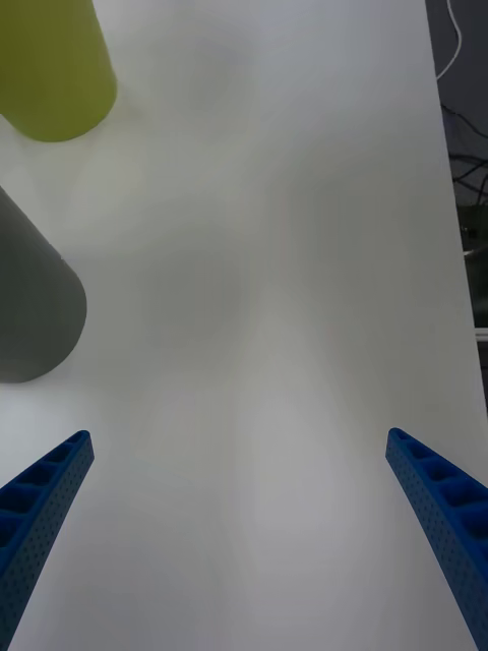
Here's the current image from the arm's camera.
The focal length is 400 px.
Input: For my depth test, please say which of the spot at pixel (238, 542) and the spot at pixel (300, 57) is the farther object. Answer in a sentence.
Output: As for the spot at pixel (238, 542) and the spot at pixel (300, 57), the farther away is the spot at pixel (300, 57).
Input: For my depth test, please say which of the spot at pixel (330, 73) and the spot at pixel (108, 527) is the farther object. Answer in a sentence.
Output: As for the spot at pixel (330, 73) and the spot at pixel (108, 527), the farther away is the spot at pixel (330, 73).
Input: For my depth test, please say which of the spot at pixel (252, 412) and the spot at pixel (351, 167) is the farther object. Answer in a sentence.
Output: As for the spot at pixel (252, 412) and the spot at pixel (351, 167), the farther away is the spot at pixel (351, 167).
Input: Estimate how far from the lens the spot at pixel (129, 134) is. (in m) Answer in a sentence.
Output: The scene depth at the spot at pixel (129, 134) is 0.527 m.
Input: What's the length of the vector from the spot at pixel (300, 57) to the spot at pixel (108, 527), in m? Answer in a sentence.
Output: The Euclidean distance from the spot at pixel (300, 57) to the spot at pixel (108, 527) measures 0.630 m.
